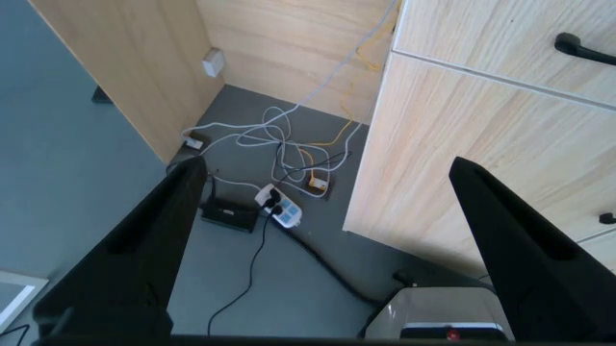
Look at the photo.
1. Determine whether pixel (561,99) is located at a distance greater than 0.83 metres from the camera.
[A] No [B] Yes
A
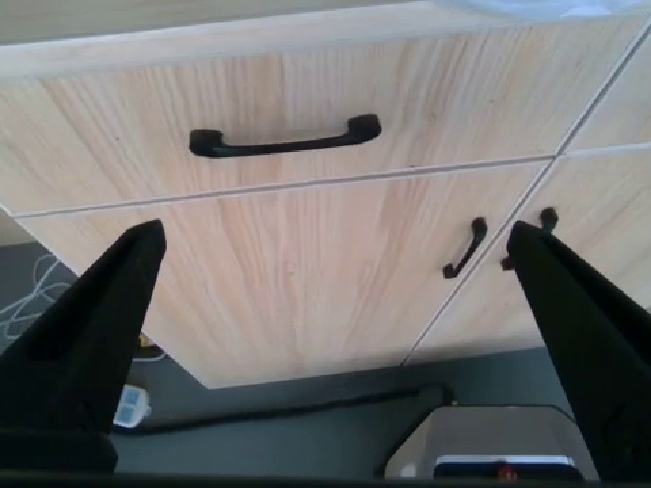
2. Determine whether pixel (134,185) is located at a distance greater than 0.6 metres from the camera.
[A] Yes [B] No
B
